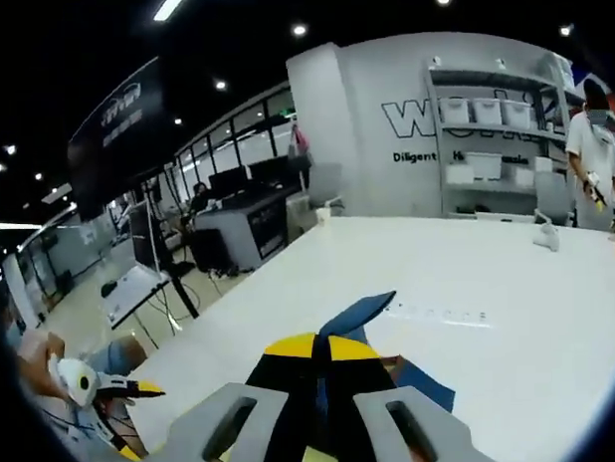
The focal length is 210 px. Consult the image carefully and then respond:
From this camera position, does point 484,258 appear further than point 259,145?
No

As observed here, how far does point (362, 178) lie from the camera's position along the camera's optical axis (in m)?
2.443

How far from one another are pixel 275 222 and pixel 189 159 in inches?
175.04

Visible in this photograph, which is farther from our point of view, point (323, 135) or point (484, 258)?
point (323, 135)

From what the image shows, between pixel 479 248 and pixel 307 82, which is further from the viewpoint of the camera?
pixel 307 82

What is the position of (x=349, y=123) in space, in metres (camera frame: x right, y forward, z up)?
(0.474, 2.167, 1.234)

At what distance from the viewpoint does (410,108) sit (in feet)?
6.321

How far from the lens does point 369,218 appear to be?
100.1 centimetres

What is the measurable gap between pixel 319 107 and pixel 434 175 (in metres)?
1.588

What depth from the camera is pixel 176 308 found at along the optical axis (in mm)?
1911

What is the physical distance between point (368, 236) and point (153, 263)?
0.778 meters

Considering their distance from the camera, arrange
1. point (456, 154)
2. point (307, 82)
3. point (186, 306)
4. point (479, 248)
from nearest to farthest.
point (479, 248), point (186, 306), point (456, 154), point (307, 82)

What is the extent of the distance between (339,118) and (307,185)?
0.920 metres

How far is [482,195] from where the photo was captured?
172.6 cm

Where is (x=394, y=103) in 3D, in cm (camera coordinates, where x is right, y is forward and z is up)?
(100.3, 199.6, 152.0)

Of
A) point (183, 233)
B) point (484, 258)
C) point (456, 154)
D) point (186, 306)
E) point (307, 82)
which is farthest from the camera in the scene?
point (183, 233)

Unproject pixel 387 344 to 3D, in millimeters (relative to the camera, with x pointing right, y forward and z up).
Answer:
(152, 341, -216)

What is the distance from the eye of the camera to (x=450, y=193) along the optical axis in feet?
6.376

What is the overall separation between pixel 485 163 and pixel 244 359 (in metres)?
2.323

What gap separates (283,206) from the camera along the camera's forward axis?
2505mm

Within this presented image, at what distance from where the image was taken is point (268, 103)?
10.987ft

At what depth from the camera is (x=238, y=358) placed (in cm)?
37.5

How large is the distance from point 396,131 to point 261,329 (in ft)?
8.129
